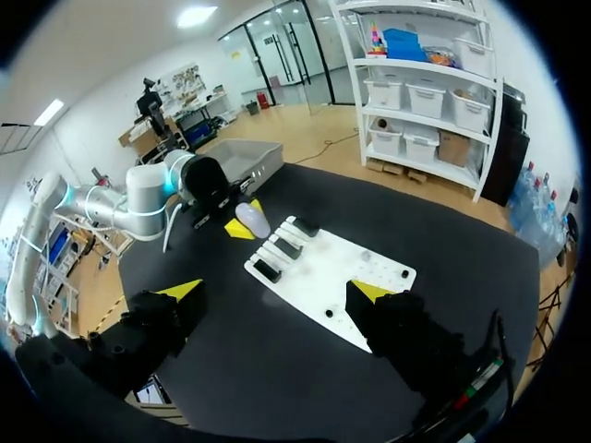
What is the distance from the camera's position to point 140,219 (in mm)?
362

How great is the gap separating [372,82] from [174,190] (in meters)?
1.47

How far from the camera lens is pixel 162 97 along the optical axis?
2.98 m

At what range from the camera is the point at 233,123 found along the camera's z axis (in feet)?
13.47

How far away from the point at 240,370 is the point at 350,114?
3.27 meters

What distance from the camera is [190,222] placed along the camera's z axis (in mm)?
550

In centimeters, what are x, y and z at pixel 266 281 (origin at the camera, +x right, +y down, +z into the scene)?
(-3.2, 12.6, 35.2)

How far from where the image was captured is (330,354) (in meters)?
0.23

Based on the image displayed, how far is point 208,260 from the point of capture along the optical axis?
43.2 cm

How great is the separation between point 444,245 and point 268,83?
4.71m

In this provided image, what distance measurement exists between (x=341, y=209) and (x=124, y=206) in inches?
20.71

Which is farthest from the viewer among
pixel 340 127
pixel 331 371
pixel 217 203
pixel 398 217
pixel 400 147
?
pixel 340 127

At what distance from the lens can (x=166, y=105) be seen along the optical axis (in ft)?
10.28

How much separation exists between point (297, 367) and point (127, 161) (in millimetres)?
4115

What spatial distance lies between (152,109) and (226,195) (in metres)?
2.34

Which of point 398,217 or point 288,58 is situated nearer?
point 398,217

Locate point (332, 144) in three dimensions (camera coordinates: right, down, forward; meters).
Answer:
(0.586, -0.840, 2.162)

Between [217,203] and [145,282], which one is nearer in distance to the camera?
[217,203]

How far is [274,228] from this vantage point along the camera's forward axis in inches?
17.63

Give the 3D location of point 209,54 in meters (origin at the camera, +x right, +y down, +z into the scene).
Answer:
(-1.808, -3.911, 3.291)

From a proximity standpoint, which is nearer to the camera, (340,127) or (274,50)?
(340,127)

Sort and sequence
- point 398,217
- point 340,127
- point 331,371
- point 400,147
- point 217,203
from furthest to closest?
point 340,127, point 400,147, point 398,217, point 217,203, point 331,371

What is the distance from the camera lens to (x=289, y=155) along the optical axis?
2242 millimetres
